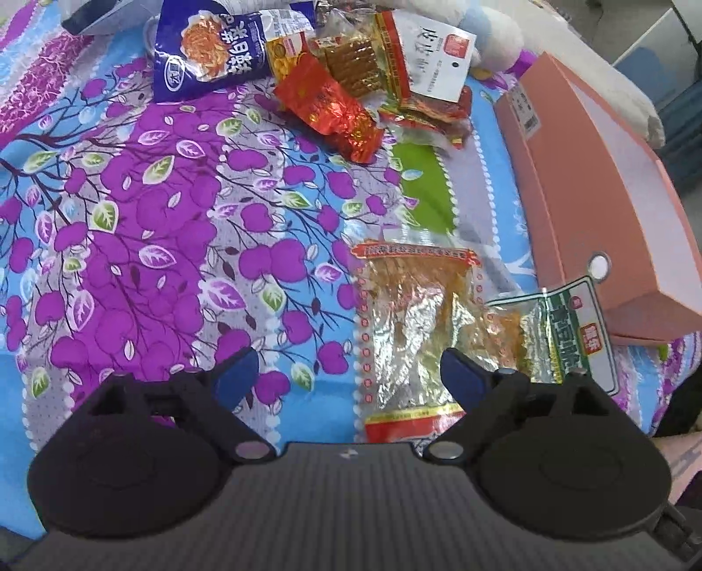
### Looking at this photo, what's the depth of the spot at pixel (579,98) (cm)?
22.9

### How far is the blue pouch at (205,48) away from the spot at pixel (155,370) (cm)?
25.5

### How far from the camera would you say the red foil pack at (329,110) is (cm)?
24.1

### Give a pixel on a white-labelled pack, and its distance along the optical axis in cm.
(434,57), 29.5 centimetres

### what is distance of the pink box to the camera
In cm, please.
21.8

